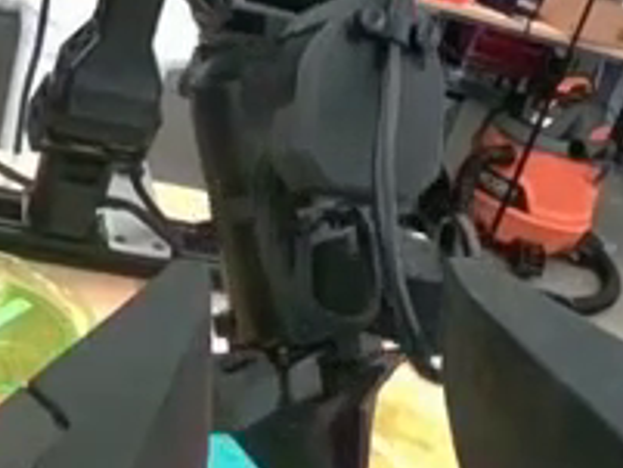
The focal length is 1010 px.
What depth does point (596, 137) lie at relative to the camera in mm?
3333

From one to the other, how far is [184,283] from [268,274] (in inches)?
12.12

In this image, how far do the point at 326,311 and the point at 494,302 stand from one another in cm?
30.1

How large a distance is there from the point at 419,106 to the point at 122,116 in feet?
1.180

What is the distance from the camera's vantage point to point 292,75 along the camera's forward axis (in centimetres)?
35.5

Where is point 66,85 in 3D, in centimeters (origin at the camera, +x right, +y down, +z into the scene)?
(-16.7, -10.1, 66.8)

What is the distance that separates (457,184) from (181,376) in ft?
10.148

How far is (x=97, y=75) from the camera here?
2.188ft

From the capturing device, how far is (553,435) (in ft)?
0.268

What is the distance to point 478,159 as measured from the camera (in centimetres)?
325.3

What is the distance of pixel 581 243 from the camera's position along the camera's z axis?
139.84 inches

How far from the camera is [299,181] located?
1.193ft

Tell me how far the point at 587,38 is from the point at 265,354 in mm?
3033

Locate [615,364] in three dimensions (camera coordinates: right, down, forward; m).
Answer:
(0.024, 0.010, 0.083)

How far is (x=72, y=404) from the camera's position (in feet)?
0.235

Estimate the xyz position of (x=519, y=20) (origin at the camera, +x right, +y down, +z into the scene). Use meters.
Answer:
(0.637, -0.667, 3.136)

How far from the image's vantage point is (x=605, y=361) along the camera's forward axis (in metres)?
0.083
